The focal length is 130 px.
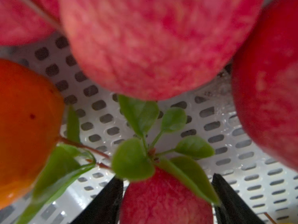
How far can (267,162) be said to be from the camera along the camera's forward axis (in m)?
0.08

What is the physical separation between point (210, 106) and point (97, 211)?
7.7 cm

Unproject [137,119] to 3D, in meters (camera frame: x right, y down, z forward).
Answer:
(-0.005, 0.004, 0.070)

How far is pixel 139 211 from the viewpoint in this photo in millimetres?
64

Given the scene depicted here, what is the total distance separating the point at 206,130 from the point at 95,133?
0.08 m

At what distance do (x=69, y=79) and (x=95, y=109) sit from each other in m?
0.02

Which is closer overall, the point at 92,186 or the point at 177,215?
the point at 177,215

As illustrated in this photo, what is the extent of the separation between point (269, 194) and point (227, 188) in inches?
2.07

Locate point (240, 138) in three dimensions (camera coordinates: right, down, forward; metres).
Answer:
(0.060, 0.016, 0.081)

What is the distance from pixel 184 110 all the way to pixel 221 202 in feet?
0.18

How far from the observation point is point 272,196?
9.3 cm

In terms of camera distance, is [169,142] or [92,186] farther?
[92,186]

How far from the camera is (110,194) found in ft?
0.26

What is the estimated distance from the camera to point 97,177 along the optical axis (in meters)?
0.12

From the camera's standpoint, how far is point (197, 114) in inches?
3.18

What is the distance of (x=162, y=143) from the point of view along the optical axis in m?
0.09

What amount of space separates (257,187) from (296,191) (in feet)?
0.09

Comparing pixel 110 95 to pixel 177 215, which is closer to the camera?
pixel 177 215

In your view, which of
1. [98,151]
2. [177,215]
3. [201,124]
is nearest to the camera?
[177,215]

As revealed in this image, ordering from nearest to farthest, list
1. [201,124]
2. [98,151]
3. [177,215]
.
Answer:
[177,215] → [201,124] → [98,151]

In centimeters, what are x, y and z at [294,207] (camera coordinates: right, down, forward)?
(11.3, 7.0, 9.3)

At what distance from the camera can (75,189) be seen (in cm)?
12.7

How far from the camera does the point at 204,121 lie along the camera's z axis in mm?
82
